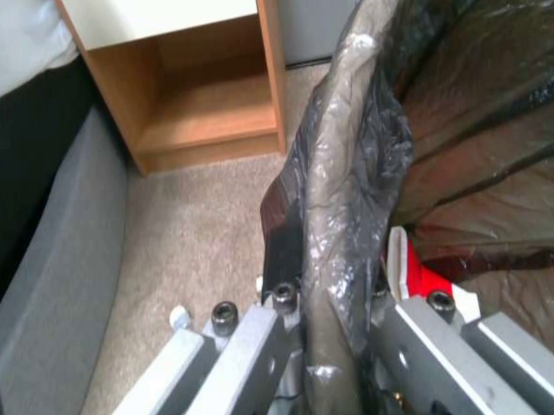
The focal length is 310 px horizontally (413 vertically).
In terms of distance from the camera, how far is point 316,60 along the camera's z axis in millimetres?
1001

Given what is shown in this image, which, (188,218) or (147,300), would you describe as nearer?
(147,300)

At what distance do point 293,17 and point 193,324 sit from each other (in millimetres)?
705

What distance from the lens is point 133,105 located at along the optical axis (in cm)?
84.3

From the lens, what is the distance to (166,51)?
1014 mm

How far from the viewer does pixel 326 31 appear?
94.3 centimetres

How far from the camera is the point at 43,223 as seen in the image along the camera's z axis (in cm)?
56.5

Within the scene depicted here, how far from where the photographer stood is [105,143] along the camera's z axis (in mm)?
792

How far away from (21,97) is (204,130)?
391mm

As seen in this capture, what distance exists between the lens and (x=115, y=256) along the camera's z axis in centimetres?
71.3

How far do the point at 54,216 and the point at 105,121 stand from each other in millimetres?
302

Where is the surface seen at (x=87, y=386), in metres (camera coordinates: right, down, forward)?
(-0.356, 0.255, 0.587)

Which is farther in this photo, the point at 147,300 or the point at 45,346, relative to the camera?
the point at 147,300

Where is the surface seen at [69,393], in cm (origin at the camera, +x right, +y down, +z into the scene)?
(-36.3, 24.6, 54.6)

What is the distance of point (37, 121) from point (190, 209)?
33.5 cm

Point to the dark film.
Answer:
[349,186]

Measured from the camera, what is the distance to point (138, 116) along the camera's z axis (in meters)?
0.864

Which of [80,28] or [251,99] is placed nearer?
[80,28]
